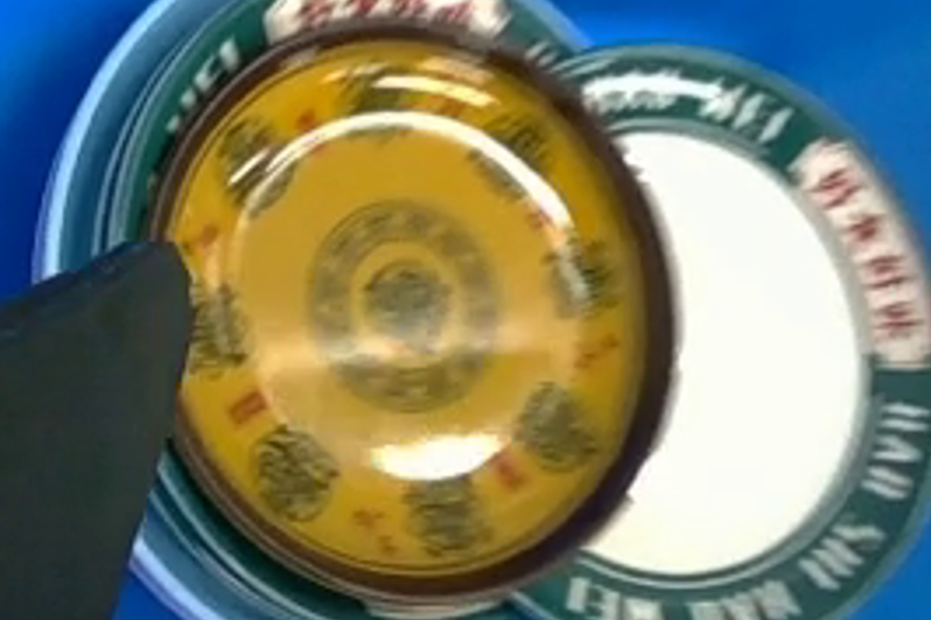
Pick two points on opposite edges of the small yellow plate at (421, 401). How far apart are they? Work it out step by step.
Physical span ~ 14.3 cm
Opposite edges: (390, 26), (446, 601)
Span in the image = sqrt((446 - 390)**2 + (601 - 26)**2) = 578 px
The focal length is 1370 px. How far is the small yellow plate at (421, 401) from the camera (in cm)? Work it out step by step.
Depth = focal length * physical span / span in the image = 1370 * 14.3 / 578 = 33.9 cm
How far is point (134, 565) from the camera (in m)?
0.296
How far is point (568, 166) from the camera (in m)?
0.377
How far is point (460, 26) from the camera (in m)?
0.367
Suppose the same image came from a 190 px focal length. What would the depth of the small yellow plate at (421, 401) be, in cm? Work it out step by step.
Depth = focal length * physical span / span in the image = 190 * 14.3 / 578 = 4.7 cm
